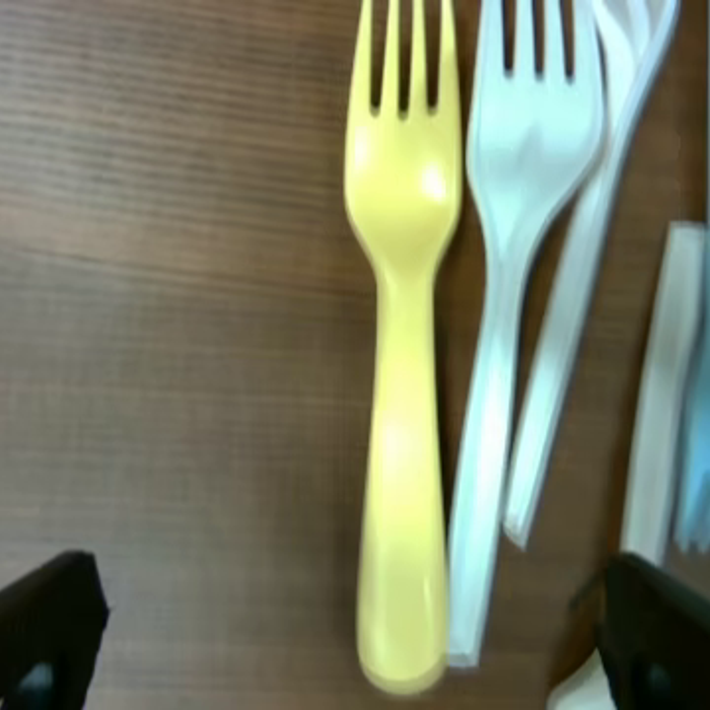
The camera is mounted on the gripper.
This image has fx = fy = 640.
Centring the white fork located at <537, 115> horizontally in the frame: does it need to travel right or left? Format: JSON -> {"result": "left"}
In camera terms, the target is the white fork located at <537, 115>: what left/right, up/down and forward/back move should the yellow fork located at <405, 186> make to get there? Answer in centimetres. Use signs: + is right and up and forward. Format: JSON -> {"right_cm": 2.6, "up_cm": 1.2, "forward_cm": -1.0}
